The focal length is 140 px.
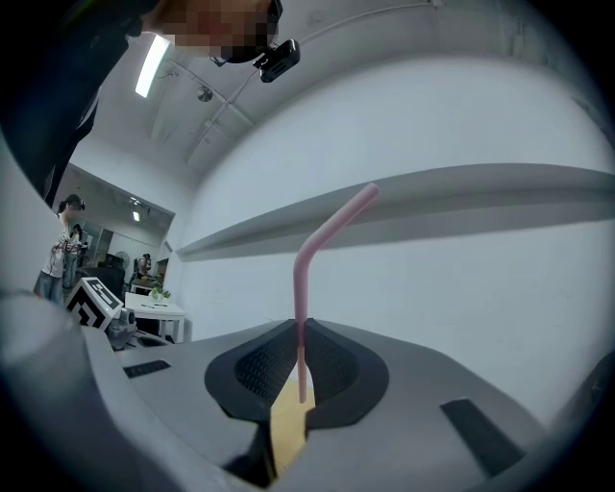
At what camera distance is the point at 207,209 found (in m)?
1.324

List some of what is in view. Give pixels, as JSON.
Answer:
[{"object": "straw", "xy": [302, 287]}]

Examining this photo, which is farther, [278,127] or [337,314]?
[278,127]

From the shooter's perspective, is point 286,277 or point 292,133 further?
point 292,133

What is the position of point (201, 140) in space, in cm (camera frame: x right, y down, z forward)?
(-166.6, -162.8, 166.2)

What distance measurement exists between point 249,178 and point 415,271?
3.606 ft

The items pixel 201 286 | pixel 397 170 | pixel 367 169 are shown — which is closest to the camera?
pixel 397 170

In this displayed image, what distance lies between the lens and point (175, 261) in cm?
185.6

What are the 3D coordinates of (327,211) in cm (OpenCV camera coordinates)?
(8.6, -14.9, 64.1)

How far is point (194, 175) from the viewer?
7.181ft

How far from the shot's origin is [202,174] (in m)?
2.329

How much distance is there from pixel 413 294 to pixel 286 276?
540 millimetres

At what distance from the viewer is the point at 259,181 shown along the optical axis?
83.4 centimetres

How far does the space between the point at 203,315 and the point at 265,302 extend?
832mm

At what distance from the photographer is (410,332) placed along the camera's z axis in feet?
1.194

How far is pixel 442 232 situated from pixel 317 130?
0.800 metres

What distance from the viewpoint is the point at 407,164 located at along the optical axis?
0.376m

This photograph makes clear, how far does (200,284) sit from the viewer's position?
1.228 meters
